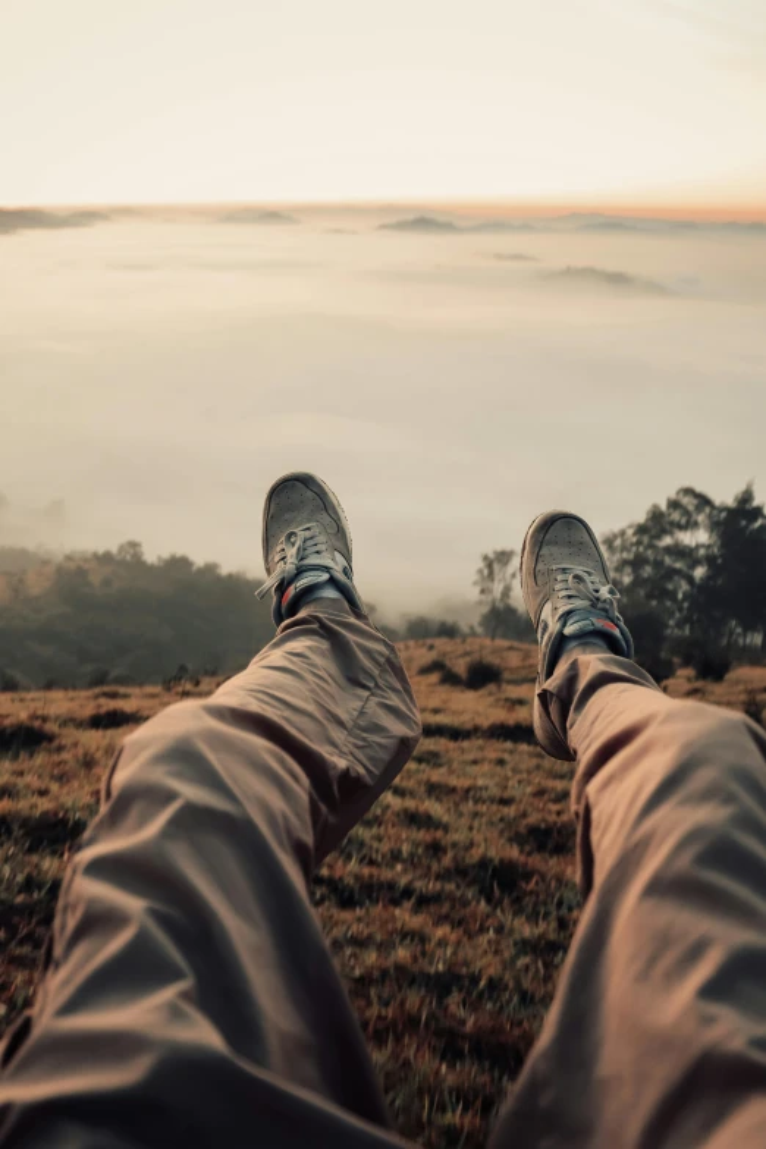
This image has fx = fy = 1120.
Between the spot at pixel 592,973 and the shoe laces at 298,556, how much farther out is the latter? Reply in plain English.
Answer: The difference in camera distance, the shoe laces at 298,556 minus the spot at pixel 592,973, is 0.512m.
Figure out whether the gray sneaker at 565,602 or the spot at pixel 750,791 is nearer the camera. Reply in plain English.
Answer: Of the spot at pixel 750,791 and the gray sneaker at 565,602, the one in front from the camera's view is the spot at pixel 750,791.
I want to know how far the spot at pixel 339,894 is from the camera. Reply in plain English.
Answer: The spot at pixel 339,894 has a depth from the camera of 0.906m.
Give me the range from the camera to the spot at pixel 537,884. Reply in plain English.
Answer: The spot at pixel 537,884 is at a depth of 0.950m.
